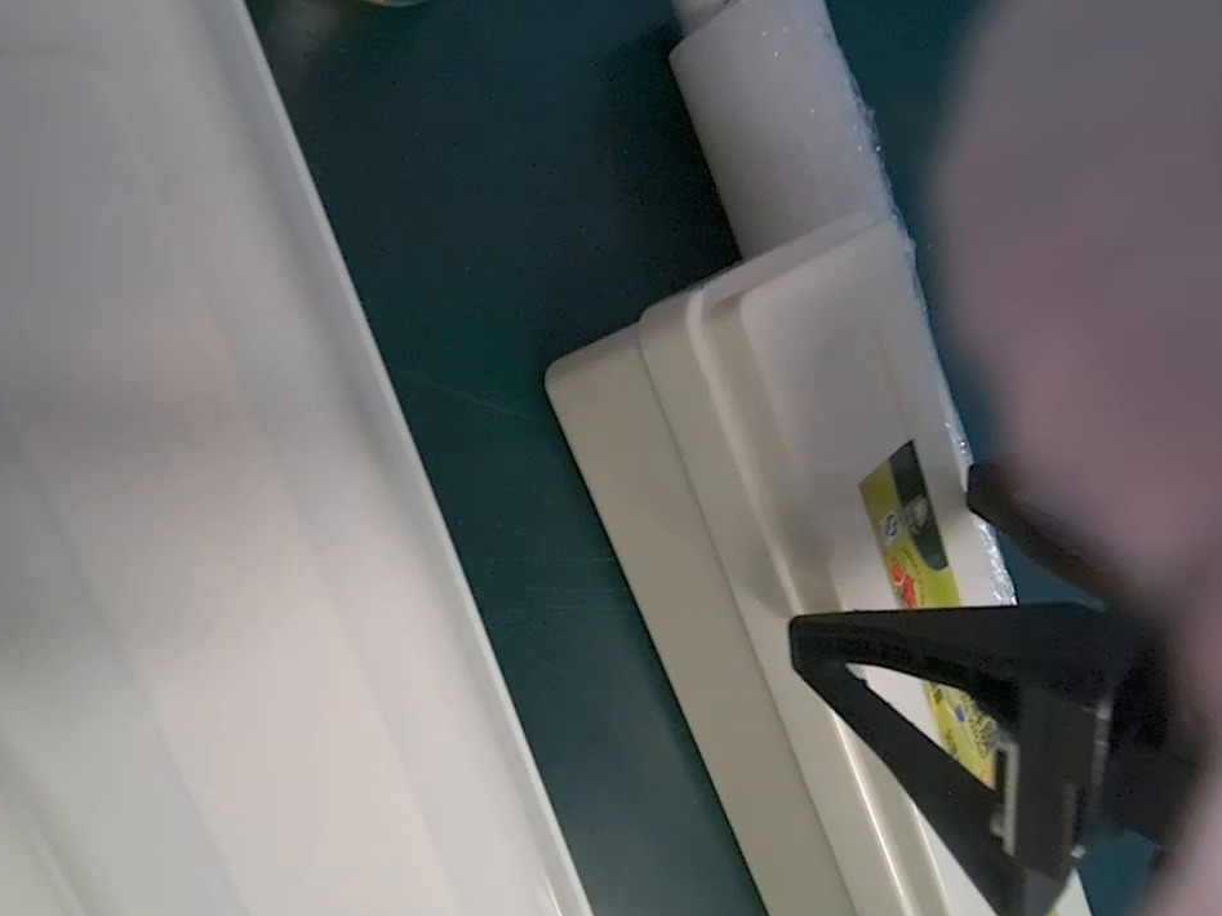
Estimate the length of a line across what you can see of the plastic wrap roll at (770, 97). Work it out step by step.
True size ≈ 5.1 cm
Edge pixels: (695, 126), (847, 69)
Apparent size = √((847 - 695)² + (126 - 69)²) = 162 px
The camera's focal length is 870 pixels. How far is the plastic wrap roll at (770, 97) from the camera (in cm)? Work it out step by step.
Depth = focal length × true size / apparent size = 870 × 5.1 / 162 = 27.4 cm
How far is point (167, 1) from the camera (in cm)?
15.5
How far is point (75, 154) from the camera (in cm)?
15.5
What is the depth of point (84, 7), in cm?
15.1
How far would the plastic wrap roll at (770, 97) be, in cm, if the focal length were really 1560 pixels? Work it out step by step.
Depth = focal length × true size / apparent size = 1560 × 5.1 / 162 = 49.1 cm
